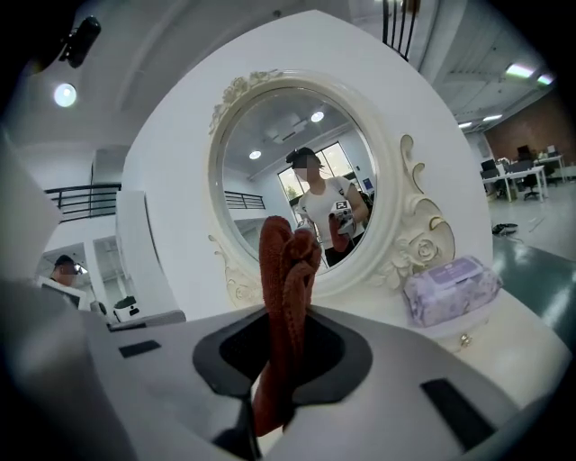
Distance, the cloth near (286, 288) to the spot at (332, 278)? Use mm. 252 mm.
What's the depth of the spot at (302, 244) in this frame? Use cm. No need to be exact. 10 cm.
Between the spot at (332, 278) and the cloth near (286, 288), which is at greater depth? The spot at (332, 278).
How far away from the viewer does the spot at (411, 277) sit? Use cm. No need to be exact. 22 cm.
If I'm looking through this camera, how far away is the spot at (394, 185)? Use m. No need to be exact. 0.21 m.
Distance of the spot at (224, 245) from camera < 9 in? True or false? False.
